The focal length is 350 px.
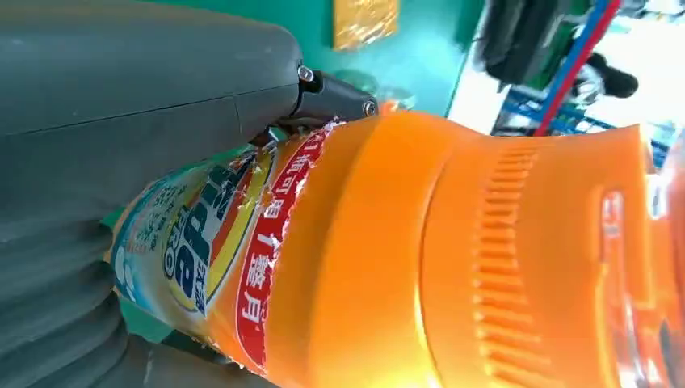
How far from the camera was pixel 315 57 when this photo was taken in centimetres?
37.1

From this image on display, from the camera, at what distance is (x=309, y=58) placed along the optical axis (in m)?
0.36
